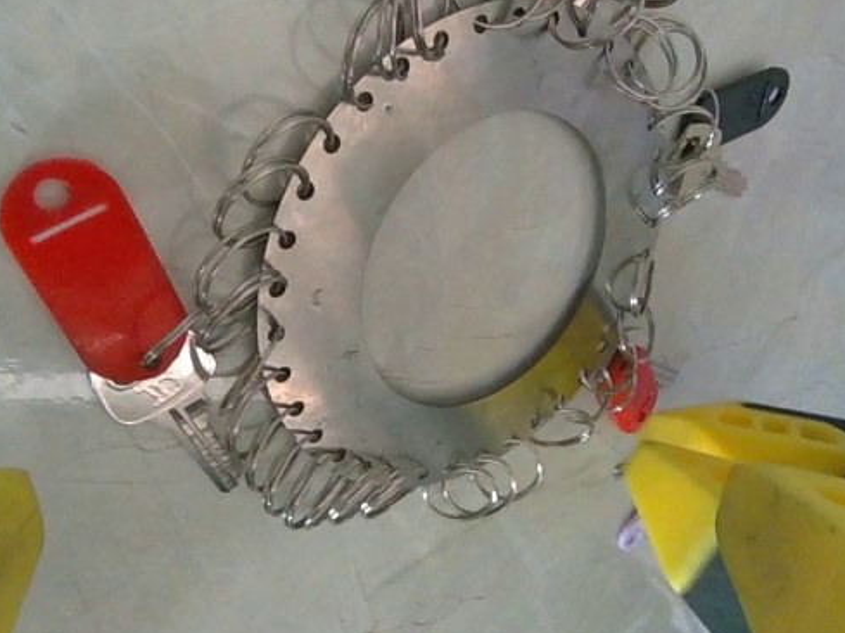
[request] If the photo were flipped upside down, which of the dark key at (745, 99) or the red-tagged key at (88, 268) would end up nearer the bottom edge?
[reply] the dark key
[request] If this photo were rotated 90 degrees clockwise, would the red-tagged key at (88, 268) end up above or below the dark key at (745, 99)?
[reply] above
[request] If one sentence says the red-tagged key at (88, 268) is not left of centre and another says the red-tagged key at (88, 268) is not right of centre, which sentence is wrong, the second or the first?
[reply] the first
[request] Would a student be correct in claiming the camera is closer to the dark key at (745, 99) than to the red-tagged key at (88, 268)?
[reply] no
